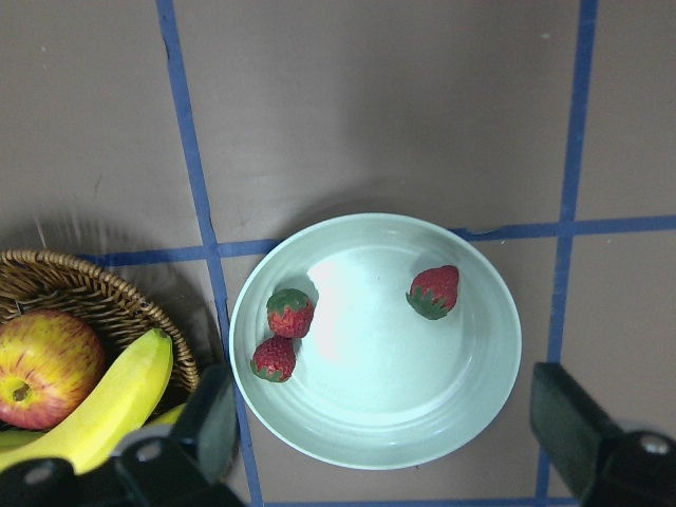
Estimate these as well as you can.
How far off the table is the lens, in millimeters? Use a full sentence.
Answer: The lens's height over the table is 313 millimeters.
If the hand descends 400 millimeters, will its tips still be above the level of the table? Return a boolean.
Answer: False.
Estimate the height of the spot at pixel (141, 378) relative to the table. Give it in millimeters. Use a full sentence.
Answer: Measured up from the table, the spot at pixel (141, 378) is at 68 millimeters.
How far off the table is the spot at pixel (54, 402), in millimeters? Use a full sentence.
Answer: Relative to the table, the height of the spot at pixel (54, 402) is 72 millimeters.
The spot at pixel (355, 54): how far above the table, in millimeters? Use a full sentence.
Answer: The spot at pixel (355, 54) is 0 millimeters above the table.
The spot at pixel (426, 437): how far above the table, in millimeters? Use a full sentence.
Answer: Relative to the table, the height of the spot at pixel (426, 437) is 16 millimeters.
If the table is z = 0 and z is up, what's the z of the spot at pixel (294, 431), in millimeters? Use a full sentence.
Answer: Measured up from the table, the spot at pixel (294, 431) is at 22 millimeters.
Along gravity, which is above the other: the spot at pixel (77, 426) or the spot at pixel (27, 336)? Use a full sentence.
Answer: Of the spot at pixel (77, 426) and the spot at pixel (27, 336), the spot at pixel (77, 426) is higher.
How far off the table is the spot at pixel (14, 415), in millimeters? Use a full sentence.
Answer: The spot at pixel (14, 415) is 72 millimeters above the table.
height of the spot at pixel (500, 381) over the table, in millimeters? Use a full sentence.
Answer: Measured up from the table, the spot at pixel (500, 381) is at 22 millimeters.
